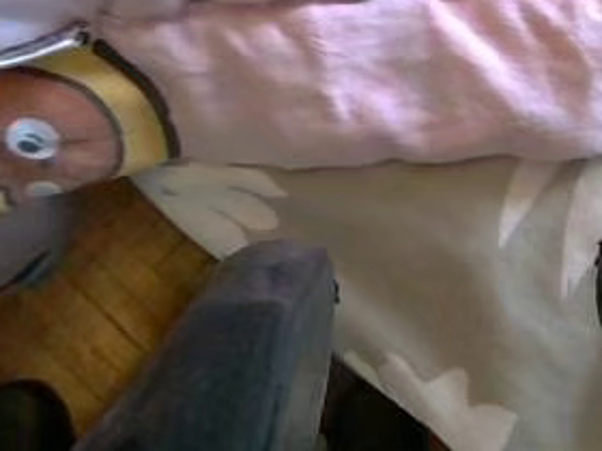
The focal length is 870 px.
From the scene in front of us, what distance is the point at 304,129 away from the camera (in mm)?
237

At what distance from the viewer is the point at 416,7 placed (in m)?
0.220

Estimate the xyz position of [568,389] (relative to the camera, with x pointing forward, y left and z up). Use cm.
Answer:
(24.3, -7.8, -4.8)

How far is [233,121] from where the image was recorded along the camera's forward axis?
24.3cm

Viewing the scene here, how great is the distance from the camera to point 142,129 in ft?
0.827

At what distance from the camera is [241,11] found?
227mm

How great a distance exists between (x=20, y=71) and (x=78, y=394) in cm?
53.9

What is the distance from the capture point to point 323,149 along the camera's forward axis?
239 mm

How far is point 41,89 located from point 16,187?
32mm

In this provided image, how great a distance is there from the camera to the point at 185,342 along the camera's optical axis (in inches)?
2.89

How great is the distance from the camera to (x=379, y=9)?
0.222 metres

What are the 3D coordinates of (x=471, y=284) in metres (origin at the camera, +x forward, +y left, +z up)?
(0.245, -0.049, -0.017)

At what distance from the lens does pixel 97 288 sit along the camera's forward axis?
2.410ft

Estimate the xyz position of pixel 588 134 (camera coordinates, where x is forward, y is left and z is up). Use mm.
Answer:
(223, -77, 25)
